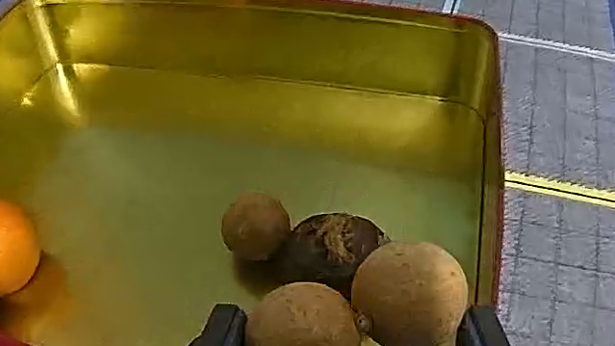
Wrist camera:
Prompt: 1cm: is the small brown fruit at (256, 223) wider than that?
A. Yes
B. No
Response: A. Yes

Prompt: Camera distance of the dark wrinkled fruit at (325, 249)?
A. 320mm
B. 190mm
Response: B. 190mm

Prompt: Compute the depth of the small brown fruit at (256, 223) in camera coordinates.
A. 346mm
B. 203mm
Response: B. 203mm

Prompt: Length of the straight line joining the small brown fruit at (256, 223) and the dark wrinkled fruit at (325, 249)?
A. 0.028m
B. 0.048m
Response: A. 0.028m

